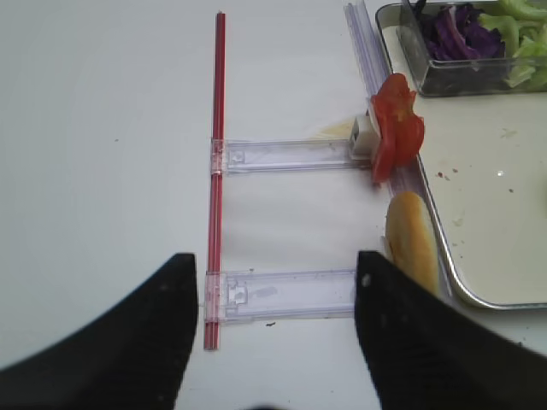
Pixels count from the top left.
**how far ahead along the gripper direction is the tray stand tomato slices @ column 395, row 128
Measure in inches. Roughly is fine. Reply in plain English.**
Along where the gripper points, the separation between its tips and the tray stand tomato slices @ column 395, row 128 is 10 in.

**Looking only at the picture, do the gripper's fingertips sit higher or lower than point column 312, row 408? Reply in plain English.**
In the picture, the gripper's fingertips appear higher than point column 312, row 408.

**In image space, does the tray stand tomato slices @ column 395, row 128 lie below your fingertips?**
No.

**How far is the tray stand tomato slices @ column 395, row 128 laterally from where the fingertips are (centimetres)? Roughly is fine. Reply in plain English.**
Laterally, the tray stand tomato slices @ column 395, row 128 lies away from the gripper tips by 11 cm right.

